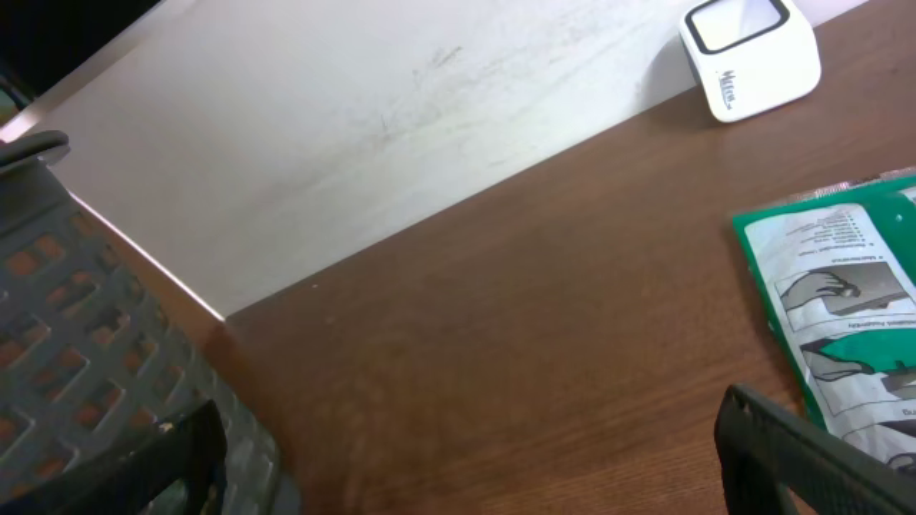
Operator: how far do the fingers have to go forward to get to the packet near (827, 243)
Tell me briefly.
Robot: Still 6.7 in.
Operator: how far is the packet near (827, 243) off the gripper centerline, left or right? Tell me briefly.
Robot: 8.3 in to the right, more or less.
